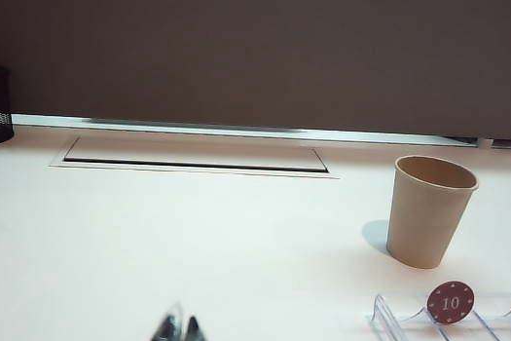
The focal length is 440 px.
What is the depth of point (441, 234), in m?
0.41
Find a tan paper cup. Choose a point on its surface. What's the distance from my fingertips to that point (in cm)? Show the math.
Where the fingertips would meet: at (179, 334), depth ≈ 9.5 cm
Tan paper cup: at (433, 187), depth ≈ 39.1 cm
Ahead = object depth − fingertip depth = 39.1 − 9.5 = 29.6 cm
Right of the fingertips ≈ 19.5 cm
Down from the fingertips ≈ -1.1 cm
Distance = √(ahead² + right² + down²) = √(29.6² + 19.5² + (-1.1)²) = 35.5 cm
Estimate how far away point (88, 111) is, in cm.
69.8
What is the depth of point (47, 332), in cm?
32.4
